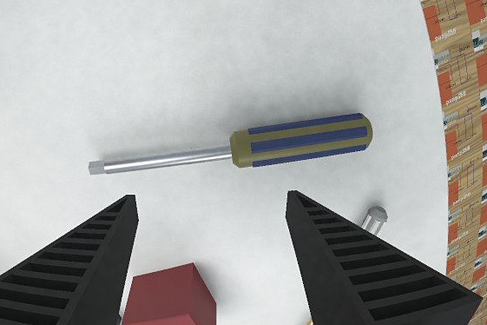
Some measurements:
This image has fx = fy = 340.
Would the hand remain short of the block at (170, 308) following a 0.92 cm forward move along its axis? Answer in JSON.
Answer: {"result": true}
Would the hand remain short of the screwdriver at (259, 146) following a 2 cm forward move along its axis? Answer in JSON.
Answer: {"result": true}
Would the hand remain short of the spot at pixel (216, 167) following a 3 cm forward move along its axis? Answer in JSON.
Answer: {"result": true}
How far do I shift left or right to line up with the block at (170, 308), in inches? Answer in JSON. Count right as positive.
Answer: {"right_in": -0.9}
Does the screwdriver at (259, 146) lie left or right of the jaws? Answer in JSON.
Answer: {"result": "right"}
